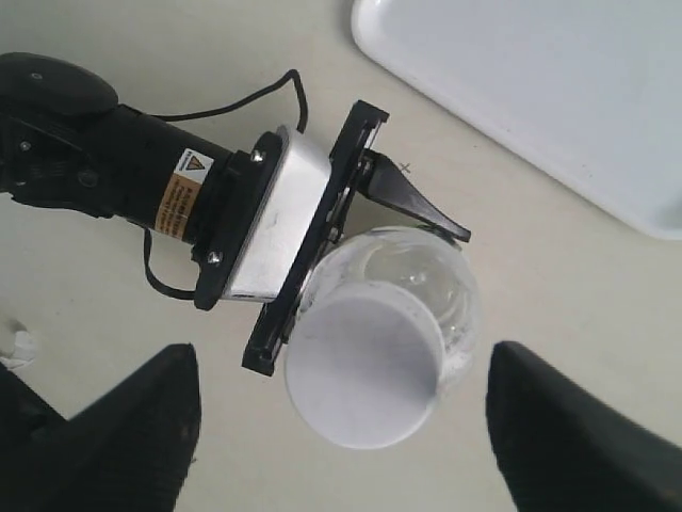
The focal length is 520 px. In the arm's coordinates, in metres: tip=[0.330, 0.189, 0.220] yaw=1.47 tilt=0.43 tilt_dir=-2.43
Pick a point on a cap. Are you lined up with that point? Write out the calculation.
Cap: pixel (364, 371)
Going straight down, the gripper lands at: (355, 373)
Error right in the image ≈ 0.002 m
Error up in the image ≈ 0.001 m
Image right, in the arm's axes = (cos(yaw), sin(yaw)) = (cos(1.47), sin(1.47)) = (0.101, 0.995)
Image up, in the arm's axes = (-sin(yaw), cos(yaw)) = (-0.995, 0.101)
Move = error right × image right + error up × image up = 0.002 × (0.101, 0.995) + 0.001 × (-0.995, 0.101) = (-0.001, 0.002) m
Target = tip + move = (0.330, 0.189) + (-0.001, 0.002) = (0.329, 0.191) m
Length of the move = √((-0.001)² + 0.002²) = 0.002 m
Lined up (within 0.02 m)? 0.002 < 0.02, so yes
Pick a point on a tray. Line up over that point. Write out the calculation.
Tray: pixel (554, 96)
Going straight down, the gripper lands at: (355, 373)
Error right in the image ≈ 0.058 m
Error up in the image ≈ 0.110 m
Image right, in the arm's axes = (cos(yaw), sin(yaw)) = (cos(1.47), sin(1.47)) = (0.101, 0.995)
Image up, in the arm's axes = (-sin(yaw), cos(yaw)) = (-0.995, 0.101)
Move = error right × image right + error up × image up = 0.058 × (0.101, 0.995) + 0.110 × (-0.995, 0.101) = (-0.104, 0.069) m
Target = tip + move = (0.330, 0.189) + (-0.104, 0.069) = (0.226, 0.258) m
Length of the move = √((-0.104)² + 0.069²) = 0.125 m
Lined up before moving (within 0.02 m)? 0.125 ≥ 0.02, so no
